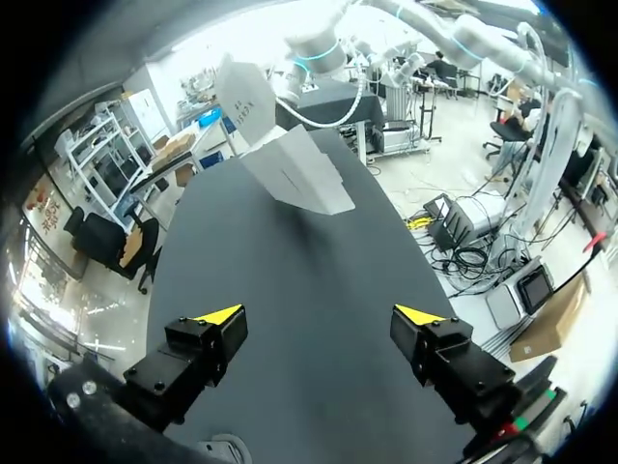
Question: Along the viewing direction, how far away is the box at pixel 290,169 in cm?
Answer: 26.3

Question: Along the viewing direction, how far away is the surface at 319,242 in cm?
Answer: 43.0

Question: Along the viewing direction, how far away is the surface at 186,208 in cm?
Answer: 63.8

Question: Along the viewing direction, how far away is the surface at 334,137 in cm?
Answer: 71.5

